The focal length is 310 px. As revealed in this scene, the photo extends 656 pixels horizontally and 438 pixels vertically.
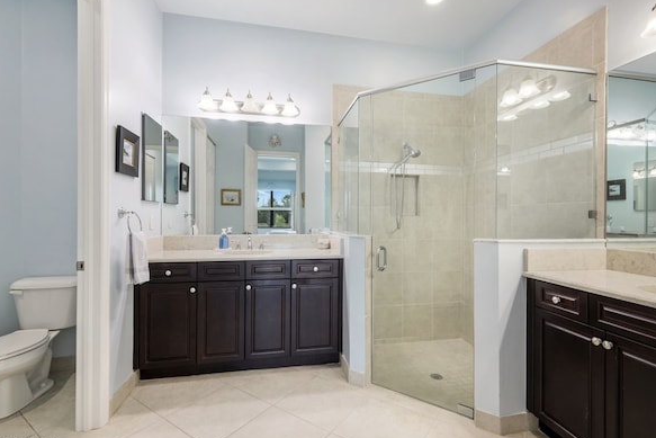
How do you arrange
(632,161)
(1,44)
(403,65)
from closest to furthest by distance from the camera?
(632,161) < (1,44) < (403,65)

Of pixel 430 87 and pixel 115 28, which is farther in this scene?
pixel 430 87

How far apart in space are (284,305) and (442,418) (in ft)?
4.31

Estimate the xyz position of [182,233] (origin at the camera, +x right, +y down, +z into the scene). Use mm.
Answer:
(-1318, 131, 2870)

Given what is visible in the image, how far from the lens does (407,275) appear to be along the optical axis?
2.88m

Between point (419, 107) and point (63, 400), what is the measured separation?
3392 mm

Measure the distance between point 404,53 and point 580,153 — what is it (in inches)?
77.4

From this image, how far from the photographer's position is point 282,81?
301 centimetres

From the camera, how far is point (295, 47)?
9.87ft

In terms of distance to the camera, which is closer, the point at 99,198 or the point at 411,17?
the point at 99,198

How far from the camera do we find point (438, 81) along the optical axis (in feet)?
7.59

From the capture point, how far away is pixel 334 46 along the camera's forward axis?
3071mm

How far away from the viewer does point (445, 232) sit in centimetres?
281

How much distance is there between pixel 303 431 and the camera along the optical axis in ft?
5.75

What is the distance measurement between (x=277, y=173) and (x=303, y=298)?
4.08ft

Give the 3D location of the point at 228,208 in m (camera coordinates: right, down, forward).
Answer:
(-0.94, -0.10, 2.98)

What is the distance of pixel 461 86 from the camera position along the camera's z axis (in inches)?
88.5

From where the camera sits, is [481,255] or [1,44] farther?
[1,44]

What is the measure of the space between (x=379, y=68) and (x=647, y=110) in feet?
7.10

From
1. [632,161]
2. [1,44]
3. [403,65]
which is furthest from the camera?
[403,65]

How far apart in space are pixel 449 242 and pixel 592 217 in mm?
1063

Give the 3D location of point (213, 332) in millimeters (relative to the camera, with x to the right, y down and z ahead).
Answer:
(-862, 857, 2378)

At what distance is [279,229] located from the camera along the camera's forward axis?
3.05m
